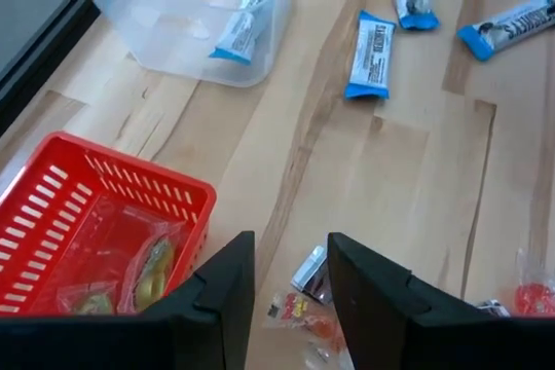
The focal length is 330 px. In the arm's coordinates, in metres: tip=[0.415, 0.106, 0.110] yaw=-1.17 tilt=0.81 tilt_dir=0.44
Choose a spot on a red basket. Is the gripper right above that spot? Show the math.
Red basket: at (75, 173)
Where the gripper would land: (286, 296)
Offset right in the picture ≈ -0.134 m
Offset up in the picture ≈ 0.072 m
Picture right, in the arm's axes = (cos(yaw), sin(yaw)) = (cos(-1.17), sin(-1.17)) = (0.390, -0.921)
Picture up, in the arm's axes = (-sin(yaw), cos(yaw)) = (0.921, 0.390)
Move = offset right × picture right + offset up × picture up = -0.134 × (0.390, -0.921) + 0.072 × (0.921, 0.390) = (0.014, 0.151) m
New position = tip + move = (0.415, 0.106) + (0.014, 0.151) = (0.429, 0.257) m
Length of the move = √(0.014² + 0.151²) = 0.152 m
Lined up (within 0.02 m)? 0.152 ≥ 0.02, so no
